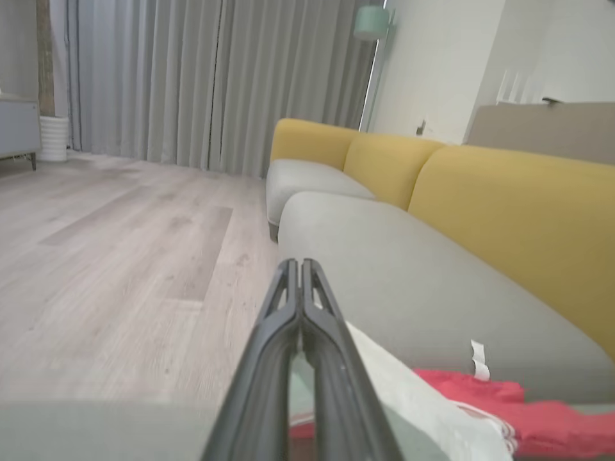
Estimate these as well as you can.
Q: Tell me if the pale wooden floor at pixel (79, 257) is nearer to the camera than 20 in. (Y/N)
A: N
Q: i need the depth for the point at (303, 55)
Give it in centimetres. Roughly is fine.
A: 316
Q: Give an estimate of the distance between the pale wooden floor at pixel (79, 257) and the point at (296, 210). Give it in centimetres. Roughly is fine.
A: 87
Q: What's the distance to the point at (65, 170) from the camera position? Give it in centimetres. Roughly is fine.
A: 230
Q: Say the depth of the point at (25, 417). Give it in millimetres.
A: 247
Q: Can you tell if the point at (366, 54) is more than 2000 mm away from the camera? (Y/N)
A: Y
